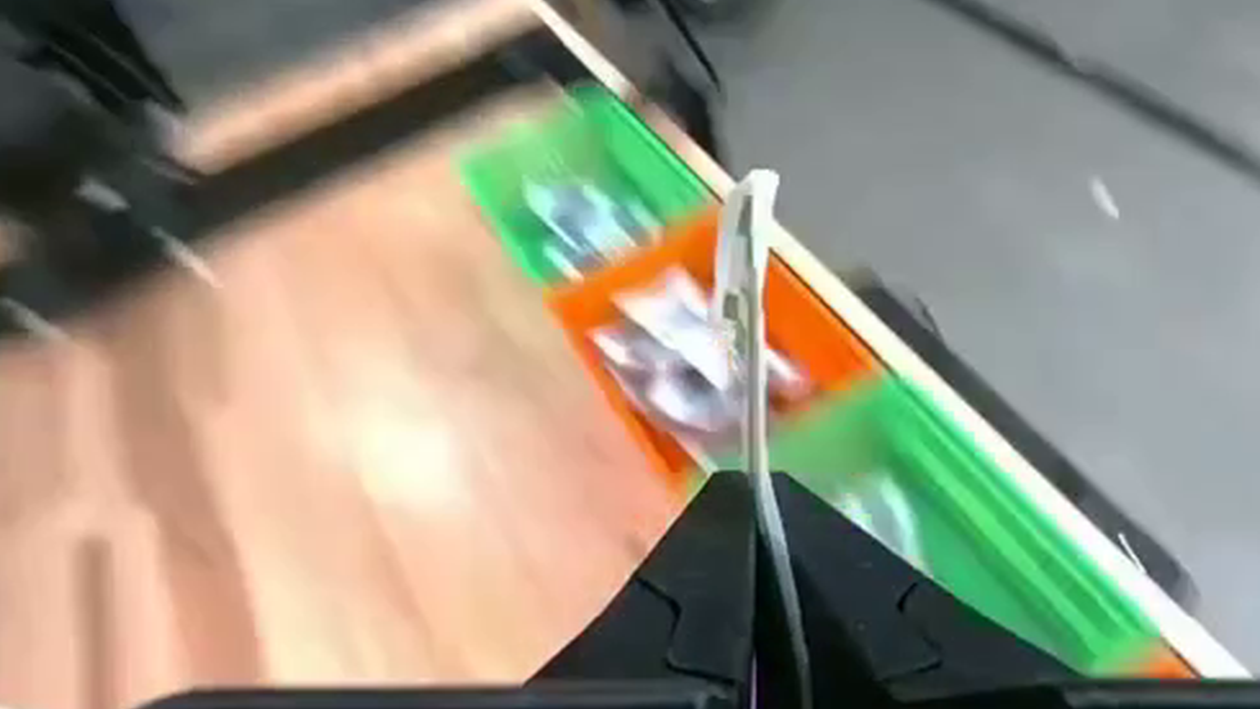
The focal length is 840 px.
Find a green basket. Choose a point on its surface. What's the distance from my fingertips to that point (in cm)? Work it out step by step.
Where the fingertips would meet: pixel (762, 500), depth ≈ 10.9 cm
Green basket: pixel (983, 540), depth ≈ 36.1 cm
Ahead = object depth - fingertip depth = 36.1 - 10.9 = 25.2 cm
Right of the fingertips ≈ 12.1 cm
Down from the fingertips ≈ 6.1 cm
Total distance = sqrt(ahead^2 + right^2 + down^2) = sqrt(25.2^2 + 12.1^2 + 6.1^2) = 28.6 cm
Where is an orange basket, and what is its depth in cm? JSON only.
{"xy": [811, 335], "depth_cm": 42.5}
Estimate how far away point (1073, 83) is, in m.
1.878
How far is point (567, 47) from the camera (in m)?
0.670
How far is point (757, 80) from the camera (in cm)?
207.9
